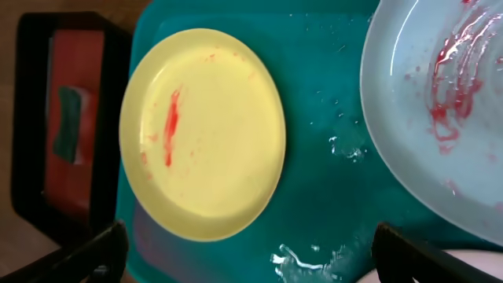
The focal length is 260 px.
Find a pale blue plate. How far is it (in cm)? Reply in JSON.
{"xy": [440, 102], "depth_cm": 15.2}
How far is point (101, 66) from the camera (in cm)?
25.3
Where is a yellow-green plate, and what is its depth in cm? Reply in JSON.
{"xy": [203, 134], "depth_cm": 24.4}
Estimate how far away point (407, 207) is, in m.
0.17
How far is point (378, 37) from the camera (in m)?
0.15
